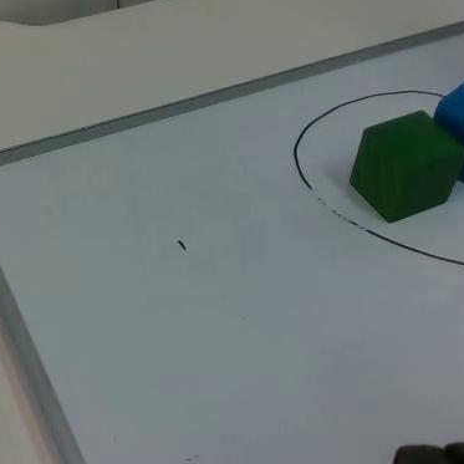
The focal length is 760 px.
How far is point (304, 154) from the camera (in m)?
0.589
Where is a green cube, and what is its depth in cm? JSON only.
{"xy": [408, 162], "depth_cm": 50.1}
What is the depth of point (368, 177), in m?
0.534
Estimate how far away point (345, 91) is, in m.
0.645
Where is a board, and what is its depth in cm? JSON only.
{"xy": [234, 342], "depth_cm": 46.8}
